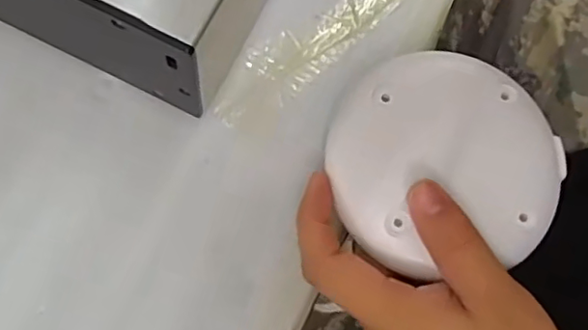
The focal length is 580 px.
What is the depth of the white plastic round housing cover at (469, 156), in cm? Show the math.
Opposite edges: (324, 165), (566, 165)
Physical size: about 11.0 cm
Apparent size = 566 - 324 = 242 px
Distance = focal length * physical size / apparent size = 580 * 11.0 / 242 = 26.4 cm
